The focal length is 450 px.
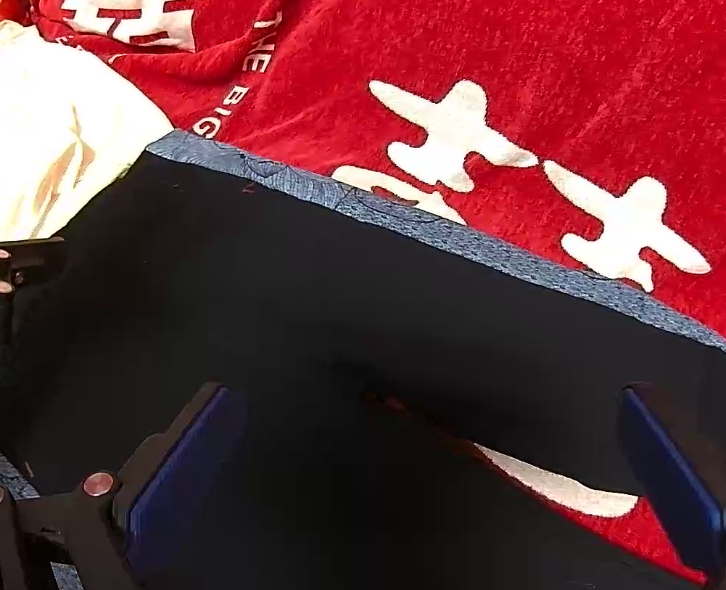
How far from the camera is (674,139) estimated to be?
0.290 meters

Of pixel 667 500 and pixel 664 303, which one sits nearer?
pixel 667 500

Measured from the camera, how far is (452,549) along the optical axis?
0.192m

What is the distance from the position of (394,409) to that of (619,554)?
6.05 inches

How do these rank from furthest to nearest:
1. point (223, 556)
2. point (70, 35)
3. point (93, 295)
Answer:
point (70, 35) → point (93, 295) → point (223, 556)

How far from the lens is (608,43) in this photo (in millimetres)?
279

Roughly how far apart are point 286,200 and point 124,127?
242 millimetres

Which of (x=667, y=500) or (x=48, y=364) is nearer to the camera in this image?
(x=667, y=500)

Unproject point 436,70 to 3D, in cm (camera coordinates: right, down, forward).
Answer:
(6.2, -19.9, 35.9)

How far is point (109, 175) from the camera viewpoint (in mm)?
380

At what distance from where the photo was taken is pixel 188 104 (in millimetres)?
475

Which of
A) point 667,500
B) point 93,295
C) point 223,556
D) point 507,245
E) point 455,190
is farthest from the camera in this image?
point 455,190

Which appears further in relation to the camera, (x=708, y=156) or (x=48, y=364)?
(x=708, y=156)

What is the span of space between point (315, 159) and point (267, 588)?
1.161 ft

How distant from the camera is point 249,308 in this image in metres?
0.265

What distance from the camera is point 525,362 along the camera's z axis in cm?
25.8

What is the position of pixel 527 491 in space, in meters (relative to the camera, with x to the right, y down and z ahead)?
(0.085, 0.109, 0.214)

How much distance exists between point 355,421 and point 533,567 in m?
0.122

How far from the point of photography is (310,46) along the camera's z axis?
408 mm

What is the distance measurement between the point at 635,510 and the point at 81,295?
1.243 feet

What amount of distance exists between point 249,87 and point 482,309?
14.44 inches

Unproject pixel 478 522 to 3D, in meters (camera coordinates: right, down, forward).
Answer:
(0.054, 0.116, 0.201)

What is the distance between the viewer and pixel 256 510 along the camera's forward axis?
19.7 centimetres
